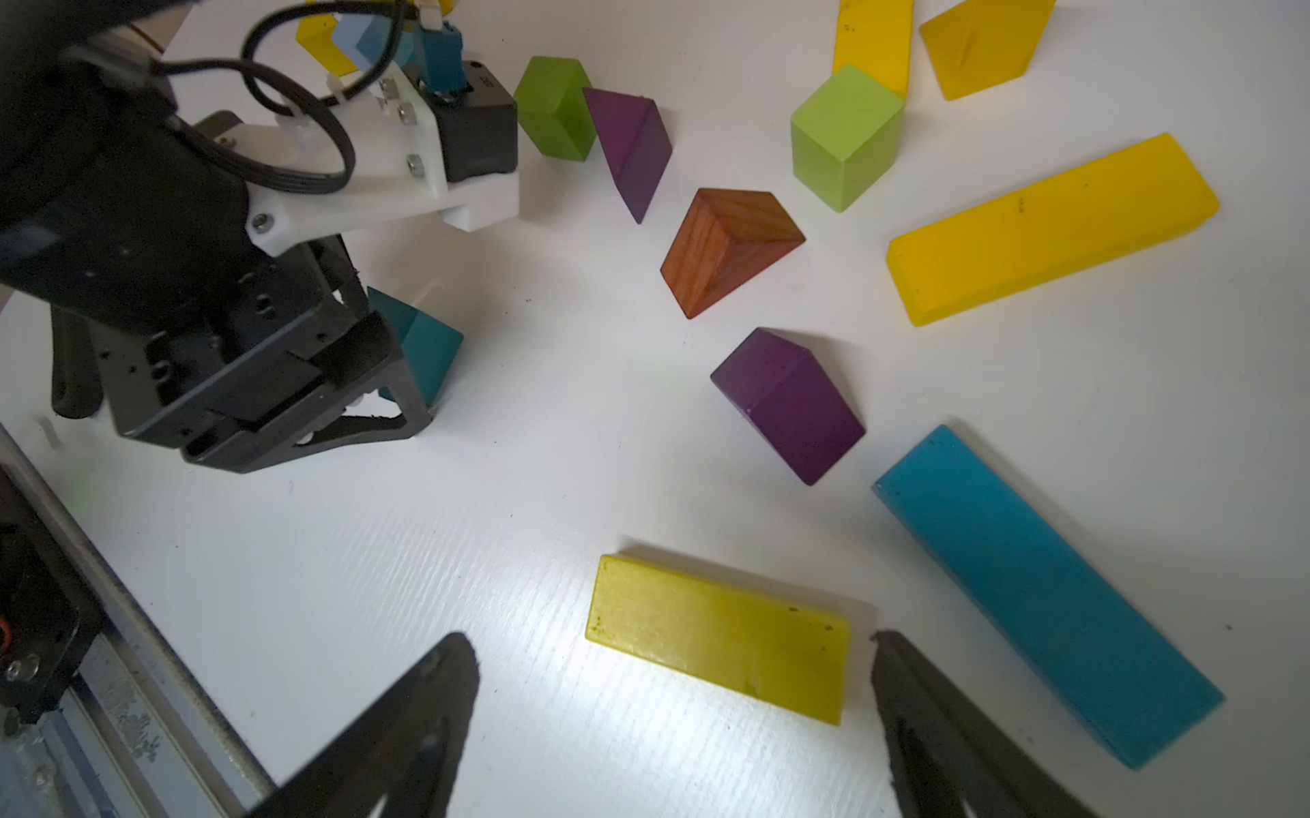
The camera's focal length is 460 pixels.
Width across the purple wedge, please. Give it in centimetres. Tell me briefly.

About 3 cm.

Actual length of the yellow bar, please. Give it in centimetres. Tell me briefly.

Around 9 cm long.

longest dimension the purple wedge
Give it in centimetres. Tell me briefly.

6 cm.

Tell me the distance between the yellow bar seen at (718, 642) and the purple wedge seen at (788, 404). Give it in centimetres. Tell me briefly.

I get 8 cm.

